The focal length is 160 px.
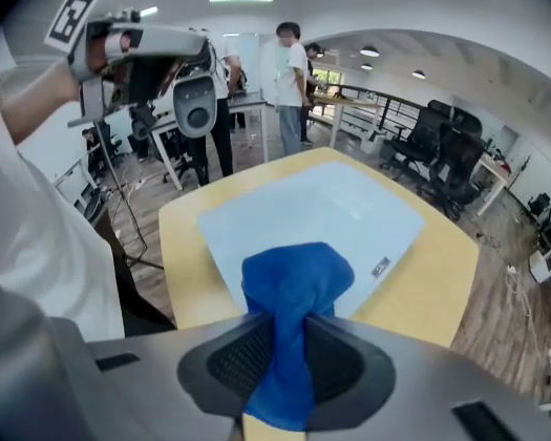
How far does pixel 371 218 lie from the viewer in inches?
9.04

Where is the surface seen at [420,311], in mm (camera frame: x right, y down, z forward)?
(231, 143, 168)

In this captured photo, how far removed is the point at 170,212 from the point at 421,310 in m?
0.573

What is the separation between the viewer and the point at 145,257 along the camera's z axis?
1.174 meters

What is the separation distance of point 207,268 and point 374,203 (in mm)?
319

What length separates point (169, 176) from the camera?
2.071 metres

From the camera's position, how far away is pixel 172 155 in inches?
66.72

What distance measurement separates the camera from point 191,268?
0.265m

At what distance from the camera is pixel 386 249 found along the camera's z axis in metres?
0.193

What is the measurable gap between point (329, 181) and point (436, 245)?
11.12 inches

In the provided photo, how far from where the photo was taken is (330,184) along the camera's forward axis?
0.960 ft

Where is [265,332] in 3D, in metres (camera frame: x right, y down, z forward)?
(-0.008, 0.066, 0.081)

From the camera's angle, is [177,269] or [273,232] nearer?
[273,232]

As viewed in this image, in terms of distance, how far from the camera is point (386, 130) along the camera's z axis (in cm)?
234.9

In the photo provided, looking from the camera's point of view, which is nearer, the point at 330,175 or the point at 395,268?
the point at 395,268

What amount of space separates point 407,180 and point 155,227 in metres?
3.194

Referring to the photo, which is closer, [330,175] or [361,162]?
[330,175]
